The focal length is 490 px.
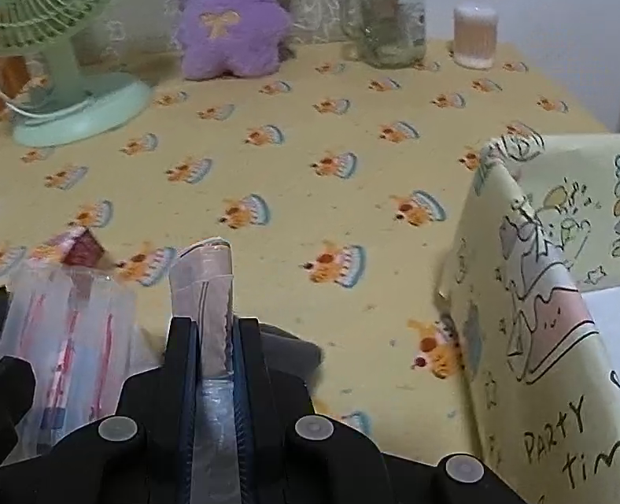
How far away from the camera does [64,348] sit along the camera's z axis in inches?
5.43

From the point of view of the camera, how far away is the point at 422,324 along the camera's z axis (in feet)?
0.811

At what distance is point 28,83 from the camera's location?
2.029ft

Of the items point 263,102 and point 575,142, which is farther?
point 263,102

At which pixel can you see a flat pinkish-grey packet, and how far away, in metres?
[208, 293], 0.125 metres

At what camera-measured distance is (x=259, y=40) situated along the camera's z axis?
519 mm

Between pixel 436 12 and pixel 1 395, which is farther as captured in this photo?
pixel 436 12

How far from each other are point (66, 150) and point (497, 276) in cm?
42.3

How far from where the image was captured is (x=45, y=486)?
60 mm

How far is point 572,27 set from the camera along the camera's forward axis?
0.620m

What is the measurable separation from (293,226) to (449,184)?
12.1 cm

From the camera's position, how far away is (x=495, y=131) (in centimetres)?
40.5

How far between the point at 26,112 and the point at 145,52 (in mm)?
254

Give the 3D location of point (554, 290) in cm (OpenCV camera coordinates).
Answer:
(7.0, 1.2, 12.5)

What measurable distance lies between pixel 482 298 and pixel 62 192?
1.112ft

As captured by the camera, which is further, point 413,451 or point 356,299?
point 356,299

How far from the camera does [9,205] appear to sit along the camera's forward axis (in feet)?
1.168

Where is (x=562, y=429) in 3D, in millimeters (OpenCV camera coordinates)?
(68, 46, 109)
